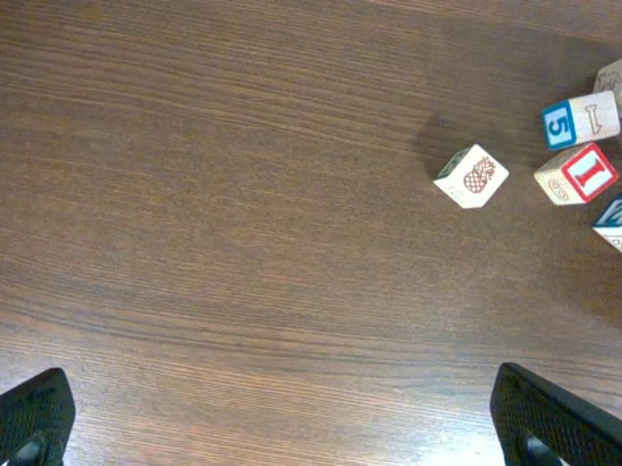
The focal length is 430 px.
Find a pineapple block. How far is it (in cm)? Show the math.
Location: (471, 178)
Opposite edges: (452, 199), (490, 155)
Size in pixels = sqrt((490 - 452)**2 + (199 - 155)**2) = 58 px
Real size ~ 3.7 cm
Distance from the camera = focal length * real size / size in pixels = 430 * 3.7 / 58 = 27.4 cm
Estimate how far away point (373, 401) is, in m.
0.314
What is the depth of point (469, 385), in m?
0.315
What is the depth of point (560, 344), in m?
0.316
